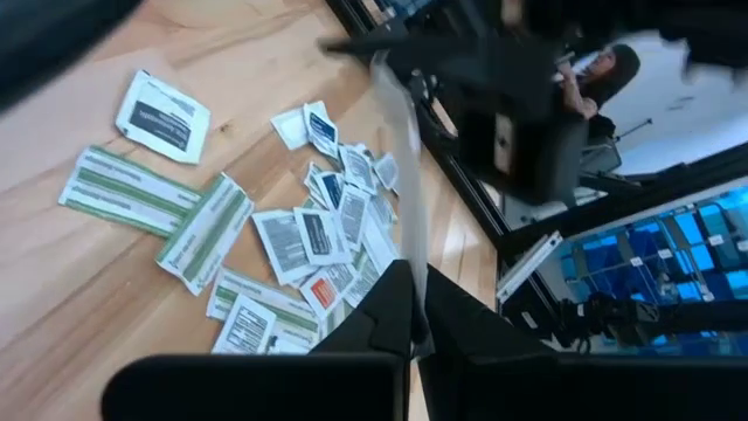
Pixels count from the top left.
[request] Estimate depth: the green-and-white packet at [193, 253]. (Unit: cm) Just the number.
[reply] 23.3
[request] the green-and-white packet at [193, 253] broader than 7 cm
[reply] no
